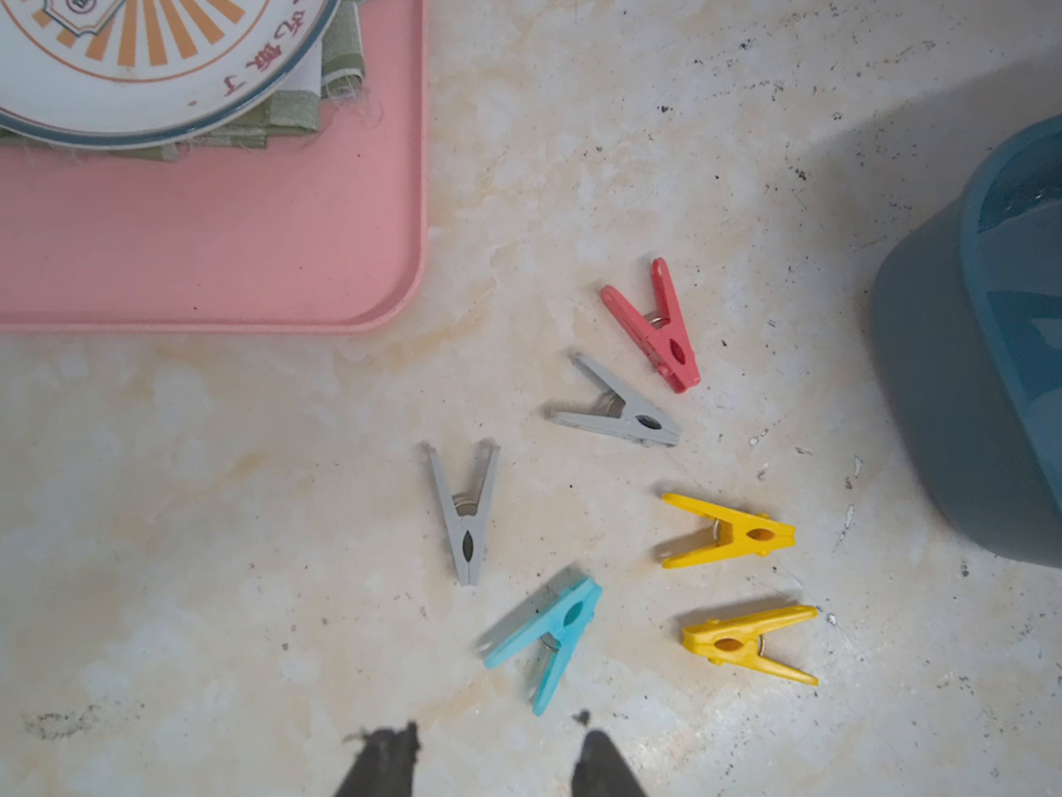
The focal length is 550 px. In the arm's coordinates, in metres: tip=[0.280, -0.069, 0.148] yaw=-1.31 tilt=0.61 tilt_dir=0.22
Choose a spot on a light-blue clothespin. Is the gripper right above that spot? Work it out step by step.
Light-blue clothespin: at (560, 622)
Spot straight below the gripper: (463, 609)
Gap right in the image ≈ 0.039 m
Gap up in the image ≈ -0.003 m
Image right, in the arm's axes = (cos(yaw), sin(yaw)) = (cos(-1.31), sin(-1.31)) = (0.258, -0.966)
Image up, in the arm's axes = (-sin(yaw), cos(yaw)) = (0.966, 0.258)
Move = gap right * image right + gap up * image up = 0.039 * (0.258, -0.966) + (-0.003) * (0.966, 0.258) = (0.007, -0.038) m
New position = tip + move = (0.280, -0.069) + (0.007, -0.038) = (0.287, -0.107) m
Distance to move = sqrt(0.007^2 + (-0.038)^2) = 0.039 m
Lined up (within 0.02 m)? 0.039 >= 0.02, so no
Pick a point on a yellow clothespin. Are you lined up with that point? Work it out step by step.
Yellow clothespin: at (727, 643)
Spot straight below the gripper: (463, 609)
Gap right in the image ≈ 0.111 m
Gap up in the image ≈ -0.013 m
Image right, in the arm's axes = (cos(yaw), sin(yaw)) = (cos(-1.31), sin(-1.31)) = (0.258, -0.966)
Image up, in the arm's axes = (-sin(yaw), cos(yaw)) = (0.966, 0.258)
Move = gap right * image right + gap up * image up = 0.111 * (0.258, -0.966) + (-0.013) * (0.966, 0.258) = (0.016, -0.111) m
New position = tip + move = (0.280, -0.069) + (0.016, -0.111) = (0.296, -0.180) m
Distance to move = sqrt(0.016^2 + (-0.111)^2) = 0.112 m
Lined up (within 0.02 m)? 0.112 >= 0.02, so no
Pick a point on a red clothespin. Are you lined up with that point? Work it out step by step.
Red clothespin: at (658, 335)
Spot straight below the gripper: (463, 609)
Gap right in the image ≈ 0.084 m
Gap up in the image ≈ 0.108 m
Image right, in the arm's axes = (cos(yaw), sin(yaw)) = (cos(-1.31), sin(-1.31)) = (0.258, -0.966)
Image up, in the arm's axes = (-sin(yaw), cos(yaw)) = (0.966, 0.258)
Move = gap right * image right + gap up * image up = 0.084 * (0.258, -0.966) + 0.108 * (0.966, 0.258) = (0.126, -0.053) m
New position = tip + move = (0.280, -0.069) + (0.126, -0.053) = (0.406, -0.122) m
Distance to move = sqrt(0.126^2 + (-0.053)^2) = 0.137 m
Lined up (within 0.02 m)? 0.137 >= 0.02, so no
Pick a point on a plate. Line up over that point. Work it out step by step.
Plate: at (105, 33)
Spot straight below the gripper: (463, 609)
Gap right in the image ≈ -0.153 m
Gap up in the image ≈ 0.231 m
Image right, in the arm's axes = (cos(yaw), sin(yaw)) = (cos(-1.31), sin(-1.31)) = (0.258, -0.966)
Image up, in the arm's axes = (-sin(yaw), cos(yaw)) = (0.966, 0.258)
Move = gap right * image right + gap up * image up = -0.153 * (0.258, -0.966) + 0.231 * (0.966, 0.258) = (0.184, 0.207) m
New position = tip + move = (0.280, -0.069) + (0.184, 0.207) = (0.464, 0.138) m
Distance to move = sqrt(0.184^2 + 0.207^2) = 0.277 m
Lined up already (within 0.02 m)? 0.277 >= 0.02, so no
